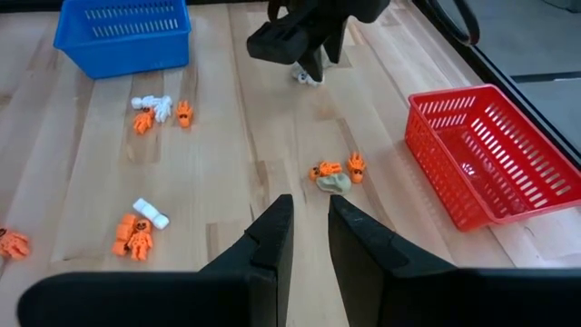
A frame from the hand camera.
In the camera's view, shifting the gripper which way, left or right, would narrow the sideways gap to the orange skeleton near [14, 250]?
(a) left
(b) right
(a)
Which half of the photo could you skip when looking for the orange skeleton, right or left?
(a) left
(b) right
(b)
